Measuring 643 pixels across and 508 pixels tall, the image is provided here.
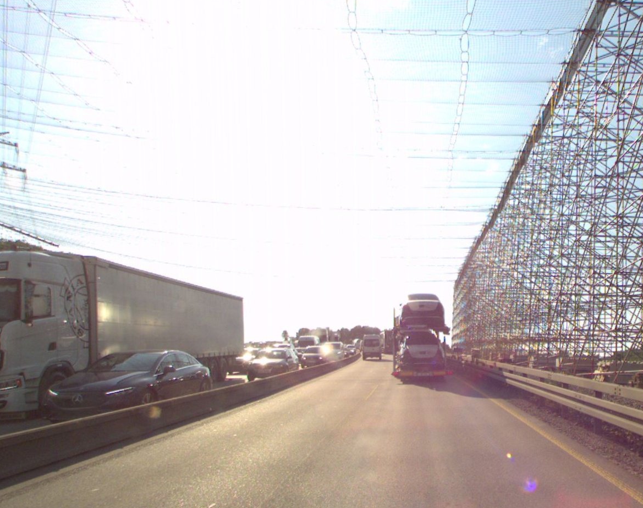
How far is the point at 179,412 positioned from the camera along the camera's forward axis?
11440 mm

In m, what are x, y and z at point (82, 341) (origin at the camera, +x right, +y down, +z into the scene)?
(-5.95, 2.29, 14.73)

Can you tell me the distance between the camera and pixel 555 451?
6.77 meters

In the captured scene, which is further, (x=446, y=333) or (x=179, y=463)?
(x=446, y=333)

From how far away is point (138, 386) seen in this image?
11366 mm

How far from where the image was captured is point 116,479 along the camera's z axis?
21.2ft

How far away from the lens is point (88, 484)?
6.20m

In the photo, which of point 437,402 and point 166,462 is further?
point 437,402

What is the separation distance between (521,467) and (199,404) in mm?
8440

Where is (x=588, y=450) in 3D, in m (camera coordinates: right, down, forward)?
(3.73, 2.66, 6.65)

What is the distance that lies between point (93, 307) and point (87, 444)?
7.55m

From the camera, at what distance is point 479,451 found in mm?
7004

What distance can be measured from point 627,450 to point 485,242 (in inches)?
2276

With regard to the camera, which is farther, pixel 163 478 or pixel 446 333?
pixel 446 333

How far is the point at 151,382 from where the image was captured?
1171 centimetres

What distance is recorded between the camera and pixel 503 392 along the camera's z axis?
1558 centimetres

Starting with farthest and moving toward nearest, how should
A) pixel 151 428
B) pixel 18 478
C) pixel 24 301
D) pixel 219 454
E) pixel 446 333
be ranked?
pixel 446 333
pixel 24 301
pixel 151 428
pixel 219 454
pixel 18 478

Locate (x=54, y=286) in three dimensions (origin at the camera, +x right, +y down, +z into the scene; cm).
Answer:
(-618, 85, 1402)

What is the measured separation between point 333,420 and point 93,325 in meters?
7.74

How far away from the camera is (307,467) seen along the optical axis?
21.5 ft

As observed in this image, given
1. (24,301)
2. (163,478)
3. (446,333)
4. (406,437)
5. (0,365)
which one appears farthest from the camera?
(446,333)

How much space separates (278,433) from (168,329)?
36.6 ft

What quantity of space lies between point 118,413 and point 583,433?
25.5 feet
